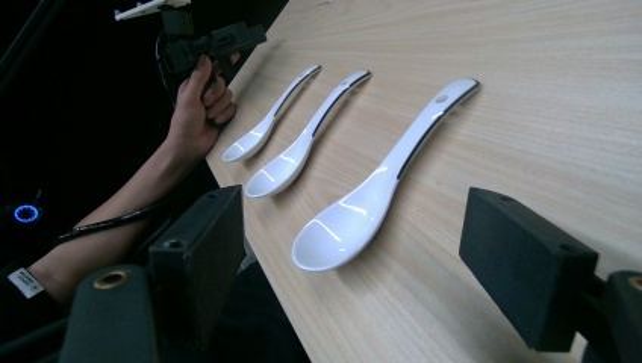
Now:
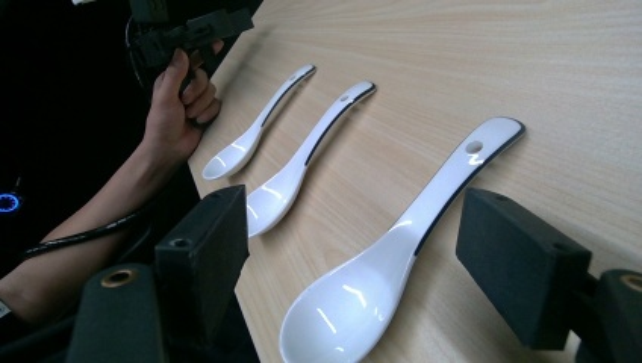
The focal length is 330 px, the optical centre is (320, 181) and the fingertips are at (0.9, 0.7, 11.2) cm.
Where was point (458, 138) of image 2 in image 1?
[431, 99]
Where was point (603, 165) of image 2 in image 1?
[544, 101]
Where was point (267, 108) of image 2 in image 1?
[278, 101]
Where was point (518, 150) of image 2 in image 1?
[474, 100]
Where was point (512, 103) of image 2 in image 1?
[472, 69]
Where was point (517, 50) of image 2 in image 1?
[477, 33]
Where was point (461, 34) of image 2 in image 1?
[436, 26]
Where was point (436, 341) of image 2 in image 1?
[416, 242]
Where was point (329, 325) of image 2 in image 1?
[334, 237]
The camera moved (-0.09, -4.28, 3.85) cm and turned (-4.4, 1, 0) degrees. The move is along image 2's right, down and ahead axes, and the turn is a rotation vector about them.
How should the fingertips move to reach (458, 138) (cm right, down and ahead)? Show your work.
In image 1: (431, 99)
Lens distortion: small
With the camera's turn undone = (431, 99) rotated by (4.4, -1, 0) degrees = (427, 72)
Shift in y = 72 − 138 = -66 px
Pixels from centre = 72 − 181 = -109 px
Depth = (focal length × move down − pixels from centre × move ahead) ÷ shift = (330 × (-4.28) − (-109) × 3.85) ÷ (-66) = (-1412.4 − (-419.65)) ÷ (-66) = -992.75 ÷ (-66) = 15.0 cm
Right of the camera = (x − centre x) × depth ÷ focal length = (458 − 320) × 15.0 ÷ 330 = 6.3 cm
Down from the camera = (y − centre y) × depth ÷ focal length = (138 − 181) × 15.0 ÷ 330 = -2.0 cm
Offset = (right, down, depth) − fingertips = (6.3, -2.0, 15.0) − (0.9, 0.7, 11.2) = (5.4, -2.7, 3.8) cm
Between the fingers? no
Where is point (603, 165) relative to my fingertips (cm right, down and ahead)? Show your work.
In image 1: (544, 101)
Lens distortion: small
With the camera's turn undone = (544, 101) rotated by (4.4, -1, 0) degrees = (540, 75)
Shift in y = 75 − 165 = -90 px
Pixels from centre = 75 − 181 = -106 px
Depth = (focal length × move down − pixels from centre × move ahead) ÷ shift = (330 × (-4.28) − (-106) × 3.85) ÷ (-90) = (-1412.4 − (-408.1)) ÷ (-90) = -1004.3 ÷ (-90) = 11.2 cm
Right of the camera = (x − centre x) × depth ÷ focal length = (603 − 320) × 11.2 ÷ 330 = 9.6 cm
Down from the camera = (y − centre y) × depth ÷ focal length = (165 − 181) × 11.2 ÷ 330 = -0.5 cm
Offset = (right, down, depth) − fingertips = (9.6, -0.5, 11.2) − (0.9, 0.7, 11.2) = (8.7, -1.2, 0.0) cm
Between the fingers? no
